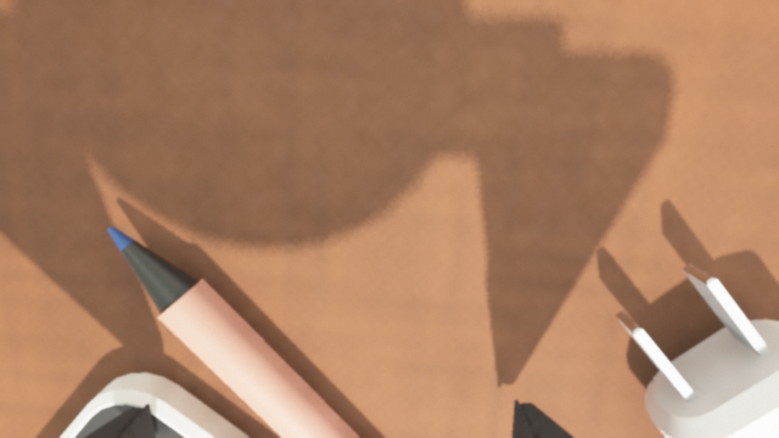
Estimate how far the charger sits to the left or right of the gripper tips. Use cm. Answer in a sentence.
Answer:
The horizontal offset in the image from the tool tip to the charger is 6.3 cm right.
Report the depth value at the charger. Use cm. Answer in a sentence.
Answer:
The z-distance from the camera to the charger is 7.2 cm.
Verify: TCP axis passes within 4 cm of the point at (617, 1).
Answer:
no
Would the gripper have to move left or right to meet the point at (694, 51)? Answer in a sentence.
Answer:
To line up with the point at (694, 51), the gripper must shift right.
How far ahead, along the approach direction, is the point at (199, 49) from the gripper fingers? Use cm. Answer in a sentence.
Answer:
The gripper's remaining advance to be level with the point at (199, 49) is 0.9 cm.
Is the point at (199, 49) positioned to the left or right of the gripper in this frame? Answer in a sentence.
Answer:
In the photo, the point at (199, 49) is found to the left of the gripper.
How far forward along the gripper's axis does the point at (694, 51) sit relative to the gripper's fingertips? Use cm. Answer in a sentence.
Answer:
Along where the gripper points, the separation between its tips and the point at (694, 51) is 0.7 cm.
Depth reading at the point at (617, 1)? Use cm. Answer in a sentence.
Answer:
The depth at the point at (617, 1) is 6.7 cm.
